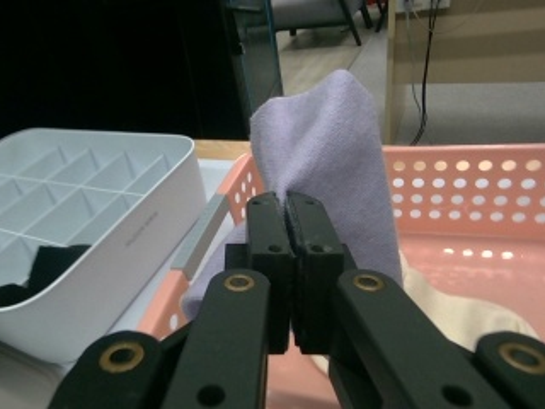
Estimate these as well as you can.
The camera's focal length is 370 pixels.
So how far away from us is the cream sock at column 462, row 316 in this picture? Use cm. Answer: About 26.1cm from the camera.
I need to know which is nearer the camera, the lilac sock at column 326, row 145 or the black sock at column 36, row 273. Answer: The lilac sock is nearer the lens.
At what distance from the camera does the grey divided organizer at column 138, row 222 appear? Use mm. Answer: About 307mm from the camera.
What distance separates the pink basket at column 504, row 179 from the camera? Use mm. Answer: 287mm, roughly.
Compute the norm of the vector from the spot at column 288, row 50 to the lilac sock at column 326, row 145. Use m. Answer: Close to 3.631m.
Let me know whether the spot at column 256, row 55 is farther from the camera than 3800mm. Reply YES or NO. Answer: NO
